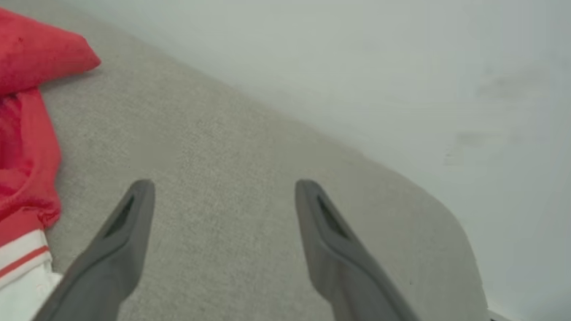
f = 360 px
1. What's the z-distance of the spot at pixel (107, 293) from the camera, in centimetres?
Estimated at 6.8 cm.
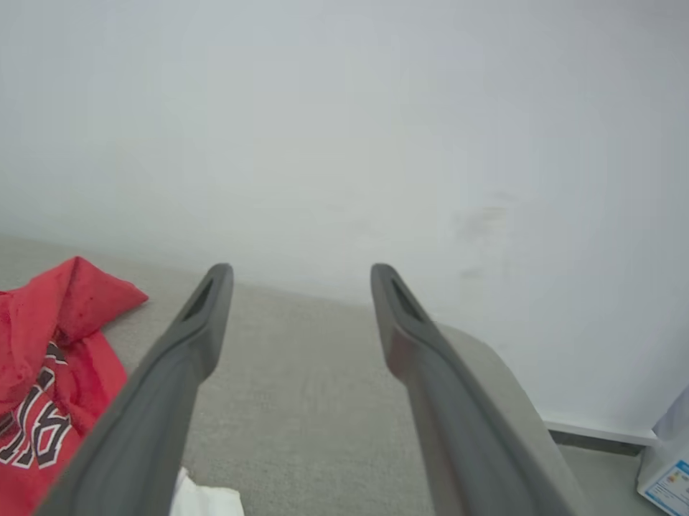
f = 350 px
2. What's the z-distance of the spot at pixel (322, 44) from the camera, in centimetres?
Estimated at 50.1 cm.
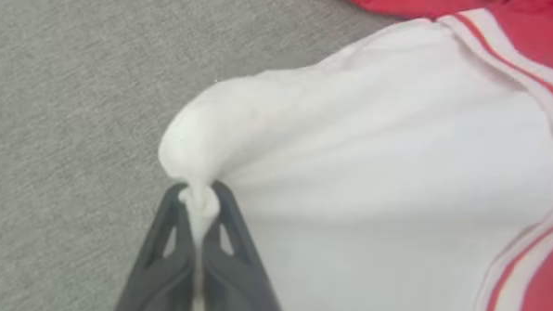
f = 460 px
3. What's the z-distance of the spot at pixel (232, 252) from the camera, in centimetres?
Estimated at 8.7 cm.
